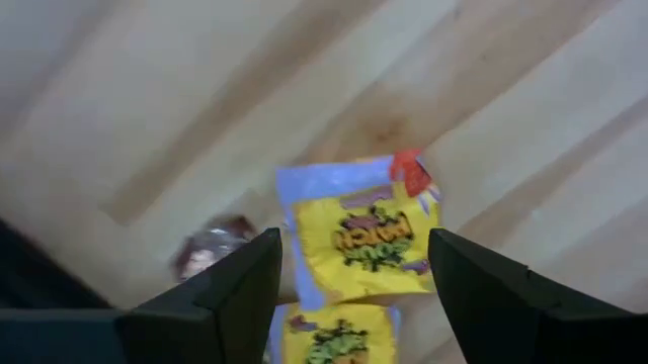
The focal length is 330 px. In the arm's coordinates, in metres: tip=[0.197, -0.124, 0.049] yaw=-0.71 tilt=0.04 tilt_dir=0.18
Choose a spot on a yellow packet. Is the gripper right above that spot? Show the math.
Yellow packet: pixel (366, 238)
Going straight down, the gripper lands at: (345, 191)
Error right in the image ~ 0.010 m
Error up in the image ~ -0.024 m
Image right, in the arm's axes = (cos(yaw), sin(yaw)) = (cos(-0.71), sin(-0.71)) = (0.758, -0.652)
Image up, in the arm's axes = (-sin(yaw), cos(yaw)) = (0.652, 0.758)
Move = error right * image right + error up * image up = 0.010 * (0.758, -0.652) + (-0.024) * (0.652, 0.758) = (-0.008, -0.025) m
New position = tip + move = (0.197, -0.124) + (-0.008, -0.025) = (0.189, -0.149) m
Distance to move = sqrt((-0.008)**2 + (-0.025)**2) = 0.026 m
Lined up (within 0.02 m)? 0.026 >= 0.02, so no
